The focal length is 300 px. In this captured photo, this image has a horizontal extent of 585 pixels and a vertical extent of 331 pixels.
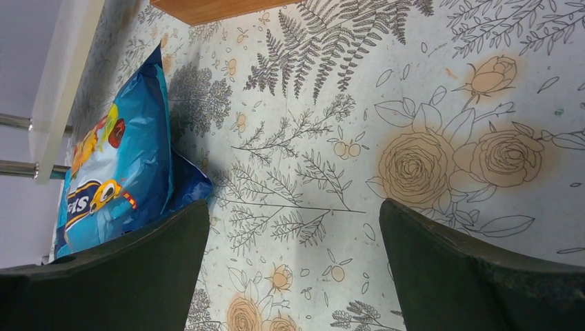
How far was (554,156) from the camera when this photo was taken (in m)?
0.123

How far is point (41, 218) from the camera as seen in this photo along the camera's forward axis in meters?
0.645

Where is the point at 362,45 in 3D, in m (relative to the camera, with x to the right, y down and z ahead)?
(0.043, -0.079, 0.189)

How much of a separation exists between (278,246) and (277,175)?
52 millimetres

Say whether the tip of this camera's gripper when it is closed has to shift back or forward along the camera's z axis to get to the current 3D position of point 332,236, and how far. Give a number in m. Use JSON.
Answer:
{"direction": "forward", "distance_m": 0.037}

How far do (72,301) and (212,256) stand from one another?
0.694 ft

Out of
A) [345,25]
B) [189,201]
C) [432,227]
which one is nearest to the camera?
[432,227]

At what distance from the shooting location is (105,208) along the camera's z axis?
0.797ft

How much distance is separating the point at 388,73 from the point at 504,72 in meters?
0.058

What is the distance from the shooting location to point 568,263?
116 mm

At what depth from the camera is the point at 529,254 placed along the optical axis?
12.4cm

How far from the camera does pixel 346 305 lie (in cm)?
17.5

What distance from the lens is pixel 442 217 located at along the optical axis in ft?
0.484

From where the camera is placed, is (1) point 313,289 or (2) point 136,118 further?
(2) point 136,118

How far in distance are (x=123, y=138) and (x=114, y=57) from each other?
0.334 m

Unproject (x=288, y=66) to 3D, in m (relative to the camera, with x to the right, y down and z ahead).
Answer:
(-0.006, -0.079, 0.229)

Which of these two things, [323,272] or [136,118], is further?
[136,118]

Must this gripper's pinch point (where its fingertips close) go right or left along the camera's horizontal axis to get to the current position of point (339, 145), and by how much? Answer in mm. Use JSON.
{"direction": "right", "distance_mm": 29}

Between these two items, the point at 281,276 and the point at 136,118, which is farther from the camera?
the point at 136,118

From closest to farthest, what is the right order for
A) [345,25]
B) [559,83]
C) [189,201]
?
[559,83] < [345,25] < [189,201]

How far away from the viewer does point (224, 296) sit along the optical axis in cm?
24.5

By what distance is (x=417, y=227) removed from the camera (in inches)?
4.05

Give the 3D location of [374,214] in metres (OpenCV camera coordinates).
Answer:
(0.045, 0.026, 0.170)

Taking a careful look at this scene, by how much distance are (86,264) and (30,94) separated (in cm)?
76.4

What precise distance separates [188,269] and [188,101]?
0.241m

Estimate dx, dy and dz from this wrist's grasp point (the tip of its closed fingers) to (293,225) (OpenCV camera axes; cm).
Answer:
(-0.1, 2.1, 5.8)

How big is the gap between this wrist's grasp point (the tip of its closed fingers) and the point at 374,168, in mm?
56
